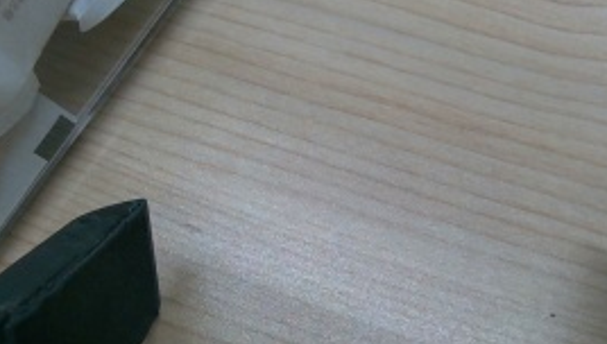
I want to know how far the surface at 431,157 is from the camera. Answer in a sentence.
It's roughly 10.7 cm from the lens.
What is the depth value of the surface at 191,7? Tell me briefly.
Roughly 13.4 cm from the viewpoint.
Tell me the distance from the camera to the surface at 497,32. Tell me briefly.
Close to 12.2 cm.
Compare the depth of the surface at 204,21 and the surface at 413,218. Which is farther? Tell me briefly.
The surface at 204,21.
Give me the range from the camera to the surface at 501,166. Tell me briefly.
About 10.4 cm from the camera.
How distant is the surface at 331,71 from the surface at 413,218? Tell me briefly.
Roughly 4.2 cm.
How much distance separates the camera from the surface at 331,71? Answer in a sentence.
It's 12.0 cm away.
